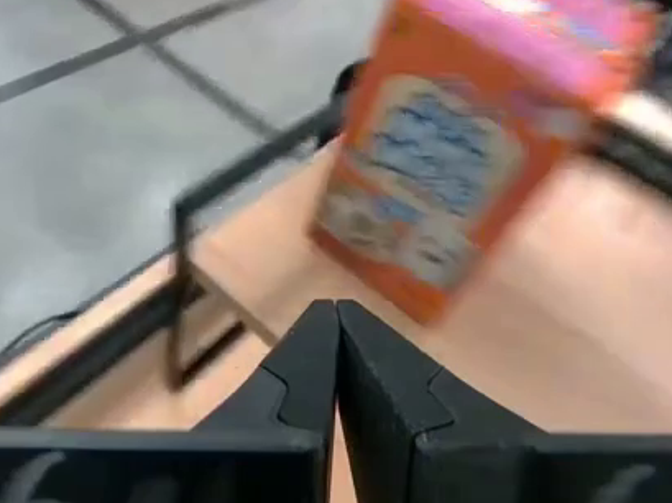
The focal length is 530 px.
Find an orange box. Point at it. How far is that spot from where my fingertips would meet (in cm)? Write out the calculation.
Where the fingertips would meet: at (340, 326), depth ≈ 11.0 cm
Orange box: at (515, 40), depth ≈ 15.1 cm
Ahead = object depth − fingertip depth = 15.1 − 11.0 = 4.1 cm
Right of the fingertips ≈ 5.4 cm
Down from the fingertips ≈ -7.4 cm
Straight-line distance = √(ahead² + right² + down²) = √(4.1² + 5.4² + (-7.4)²) = 10.0 cm
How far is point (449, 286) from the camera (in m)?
0.212
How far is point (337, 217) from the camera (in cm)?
23.1
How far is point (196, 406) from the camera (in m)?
0.348
